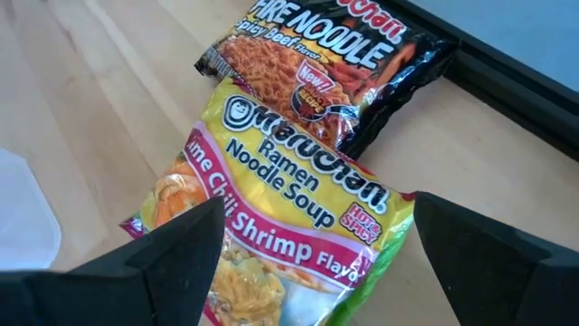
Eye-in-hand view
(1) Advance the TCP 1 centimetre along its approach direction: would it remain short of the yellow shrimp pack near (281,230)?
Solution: yes
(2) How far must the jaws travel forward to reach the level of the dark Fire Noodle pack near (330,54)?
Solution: 9.5 centimetres
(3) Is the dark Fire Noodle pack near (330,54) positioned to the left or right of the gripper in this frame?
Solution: right
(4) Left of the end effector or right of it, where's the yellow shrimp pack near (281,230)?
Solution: left
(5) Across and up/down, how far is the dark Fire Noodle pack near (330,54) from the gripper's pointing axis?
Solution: right: 1.5 centimetres, up: 5.4 centimetres
